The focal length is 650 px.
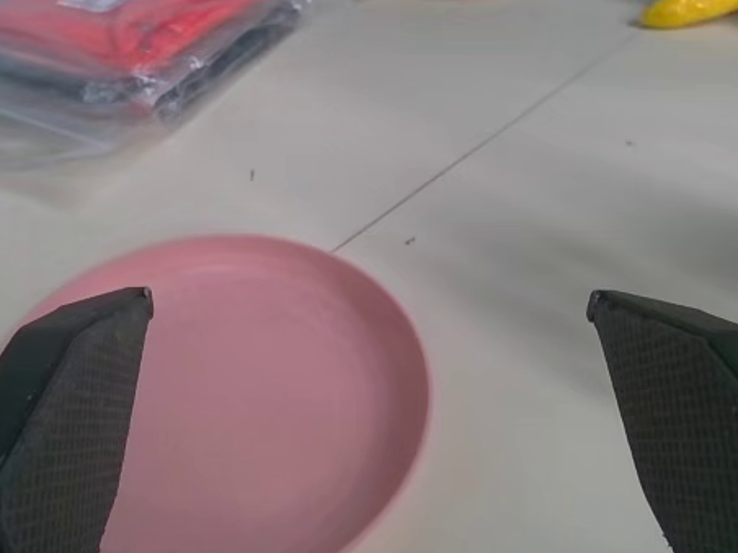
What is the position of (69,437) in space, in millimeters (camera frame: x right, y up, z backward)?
(-33, -18, -69)

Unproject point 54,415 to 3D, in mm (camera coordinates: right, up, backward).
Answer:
(-33, -15, -66)

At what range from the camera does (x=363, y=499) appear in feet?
0.826

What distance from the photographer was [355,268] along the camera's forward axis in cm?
33.0

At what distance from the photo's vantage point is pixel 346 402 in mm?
289

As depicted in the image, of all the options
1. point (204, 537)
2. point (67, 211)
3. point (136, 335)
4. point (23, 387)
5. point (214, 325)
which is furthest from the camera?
point (67, 211)

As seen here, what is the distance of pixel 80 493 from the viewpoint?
72mm

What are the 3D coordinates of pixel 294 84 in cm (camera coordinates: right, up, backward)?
(-6.3, 16.2, -53.5)

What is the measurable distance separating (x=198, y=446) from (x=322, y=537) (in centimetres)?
6.8

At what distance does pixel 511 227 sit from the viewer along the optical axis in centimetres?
39.6

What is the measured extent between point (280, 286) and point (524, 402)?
0.134 m

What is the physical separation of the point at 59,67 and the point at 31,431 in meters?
0.479

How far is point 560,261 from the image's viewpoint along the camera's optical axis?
0.372 meters

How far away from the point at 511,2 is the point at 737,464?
27.01 inches

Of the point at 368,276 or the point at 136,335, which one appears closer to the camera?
the point at 136,335

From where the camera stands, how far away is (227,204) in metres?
0.407

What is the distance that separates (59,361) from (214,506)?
19.9 cm

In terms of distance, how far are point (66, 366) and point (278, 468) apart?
8.10 inches

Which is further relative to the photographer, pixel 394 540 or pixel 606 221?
pixel 606 221

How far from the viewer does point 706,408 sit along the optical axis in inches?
3.11

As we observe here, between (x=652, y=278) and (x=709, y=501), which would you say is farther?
(x=652, y=278)

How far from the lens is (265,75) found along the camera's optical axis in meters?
0.546

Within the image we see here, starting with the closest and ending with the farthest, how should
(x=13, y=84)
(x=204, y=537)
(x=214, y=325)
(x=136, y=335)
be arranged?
(x=136, y=335) < (x=204, y=537) < (x=214, y=325) < (x=13, y=84)
